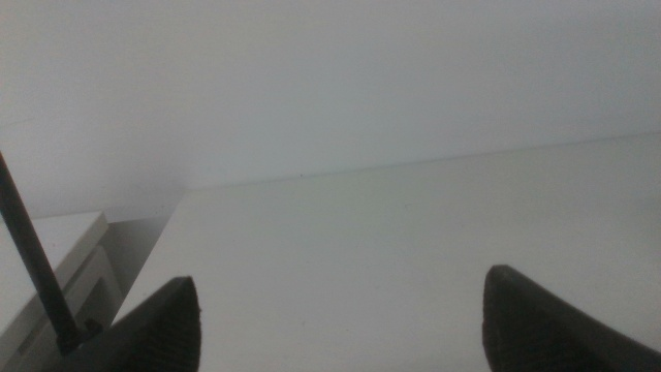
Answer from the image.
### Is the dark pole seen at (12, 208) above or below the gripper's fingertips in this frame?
above

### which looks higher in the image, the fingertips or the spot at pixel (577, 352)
the fingertips

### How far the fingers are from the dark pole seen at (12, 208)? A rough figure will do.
16 in

